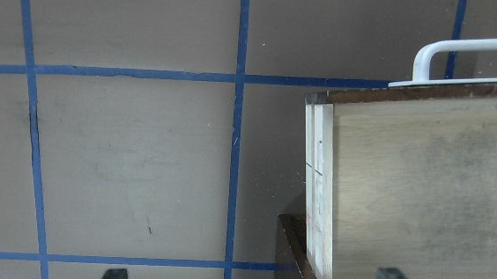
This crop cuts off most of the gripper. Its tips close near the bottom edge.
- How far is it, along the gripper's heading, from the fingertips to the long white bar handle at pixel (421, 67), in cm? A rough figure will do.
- 19 cm
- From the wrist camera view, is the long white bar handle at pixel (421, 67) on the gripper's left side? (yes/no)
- no
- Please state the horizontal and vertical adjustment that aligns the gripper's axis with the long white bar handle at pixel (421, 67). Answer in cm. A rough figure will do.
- right: 14 cm and up: 9 cm
